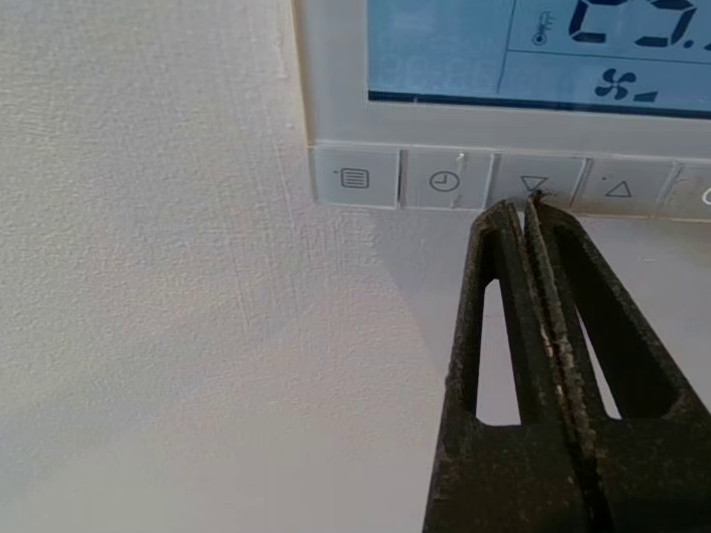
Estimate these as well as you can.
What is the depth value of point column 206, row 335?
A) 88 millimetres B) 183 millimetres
B
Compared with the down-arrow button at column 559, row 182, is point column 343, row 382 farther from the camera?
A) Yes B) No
A
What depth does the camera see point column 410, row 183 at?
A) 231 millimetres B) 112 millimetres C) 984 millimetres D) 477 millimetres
B
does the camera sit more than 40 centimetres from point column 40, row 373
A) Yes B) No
B
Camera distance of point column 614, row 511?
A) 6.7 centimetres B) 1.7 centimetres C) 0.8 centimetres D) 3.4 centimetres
A
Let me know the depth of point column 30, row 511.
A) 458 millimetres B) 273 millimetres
B
